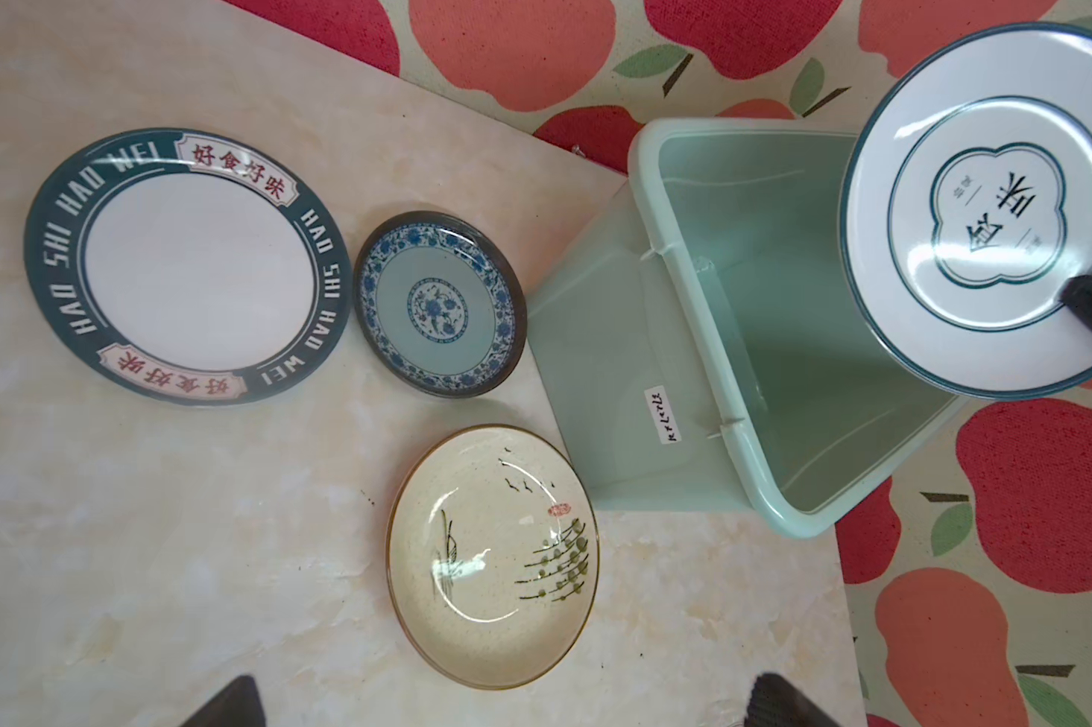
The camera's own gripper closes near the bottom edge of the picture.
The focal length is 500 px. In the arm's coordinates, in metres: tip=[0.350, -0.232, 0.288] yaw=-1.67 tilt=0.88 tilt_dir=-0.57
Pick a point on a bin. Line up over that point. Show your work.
Bin: at (593, 345)
Going straight down, the gripper lands at: (300, 613)
Gap right in the picture ≈ 0.179 m
Gap up in the picture ≈ 0.178 m
Picture right, in the arm's axes = (cos(yaw), sin(yaw)) = (cos(-1.67), sin(-1.67)) = (-0.099, -0.995)
Picture up, in the arm's axes = (-sin(yaw), cos(yaw)) = (0.995, -0.099)
Move = gap right × picture right + gap up × picture up = 0.179 × (-0.099, -0.995) + 0.178 × (0.995, -0.099) = (0.159, -0.196) m
Goal = tip + move = (0.350, -0.232) + (0.159, -0.196) = (0.509, -0.428) m
Length of the move = √(0.159² + (-0.196)²) = 0.252 m
Lined up before the move (within 0.02 m)? 0.252 ≥ 0.02, so no
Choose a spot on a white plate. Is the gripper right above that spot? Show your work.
White plate: at (1018, 207)
Going straight down, the gripper lands at: (300, 613)
Gap right in the picture ≈ 0.307 m
Gap up in the picture ≈ 0.197 m
Picture right, in the arm's axes = (cos(yaw), sin(yaw)) = (cos(-1.67), sin(-1.67)) = (-0.099, -0.995)
Picture up, in the arm's axes = (-sin(yaw), cos(yaw)) = (0.995, -0.099)
Move = gap right × picture right + gap up × picture up = 0.307 × (-0.099, -0.995) + 0.197 × (0.995, -0.099) = (0.166, -0.325) m
Goal = tip + move = (0.350, -0.232) + (0.166, -0.325) = (0.516, -0.557) m
Length of the move = √(0.166² + (-0.325)²) = 0.365 m
Lined up (within 0.02 m)? 0.365 ≥ 0.02, so no
